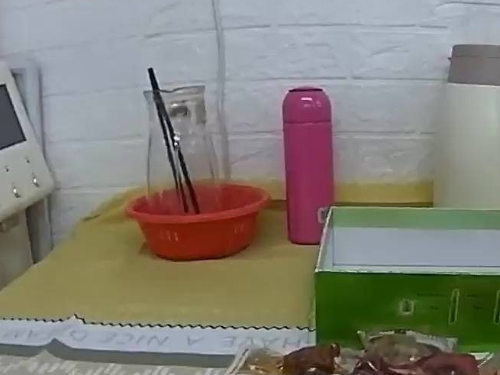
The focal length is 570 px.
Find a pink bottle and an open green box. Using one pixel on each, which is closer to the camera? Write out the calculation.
Pink bottle: at (307, 162), depth ≈ 71.2 cm
Open green box: at (476, 296), depth ≈ 42.5 cm
Comparison: 42.5 < 71.2
Closer to the camera: open green box
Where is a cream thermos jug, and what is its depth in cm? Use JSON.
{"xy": [486, 133], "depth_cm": 63.2}
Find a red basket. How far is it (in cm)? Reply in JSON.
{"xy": [197, 220], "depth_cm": 65.2}
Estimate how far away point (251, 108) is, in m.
0.788
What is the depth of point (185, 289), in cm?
60.6
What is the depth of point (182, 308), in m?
0.559
